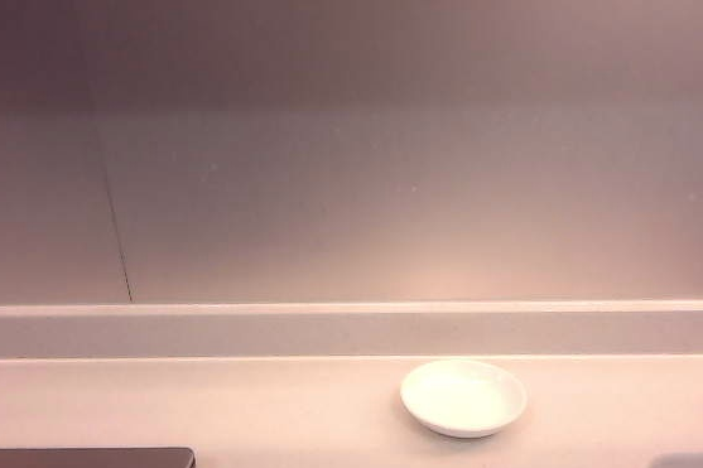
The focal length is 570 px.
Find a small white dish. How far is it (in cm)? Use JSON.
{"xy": [465, 397], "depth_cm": 49.8}
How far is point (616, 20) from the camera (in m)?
0.461
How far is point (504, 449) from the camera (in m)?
0.442
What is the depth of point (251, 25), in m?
0.463
